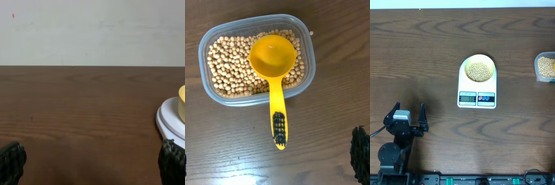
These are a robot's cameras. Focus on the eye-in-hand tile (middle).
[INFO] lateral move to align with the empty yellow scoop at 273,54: Right 17 mm.
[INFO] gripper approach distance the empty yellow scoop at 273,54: 178 mm.
